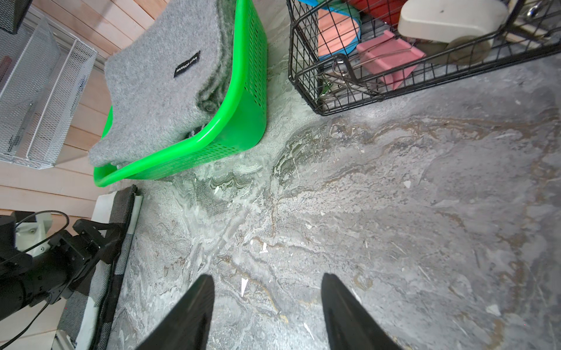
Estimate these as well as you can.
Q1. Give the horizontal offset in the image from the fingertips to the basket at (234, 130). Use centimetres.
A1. left 4.5 centimetres

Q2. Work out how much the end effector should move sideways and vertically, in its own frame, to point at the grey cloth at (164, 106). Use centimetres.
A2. left 14.5 centimetres / up 4.6 centimetres

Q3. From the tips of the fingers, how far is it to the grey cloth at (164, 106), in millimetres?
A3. approx. 257 millimetres

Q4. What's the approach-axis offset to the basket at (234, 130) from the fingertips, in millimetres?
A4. approx. 161 millimetres

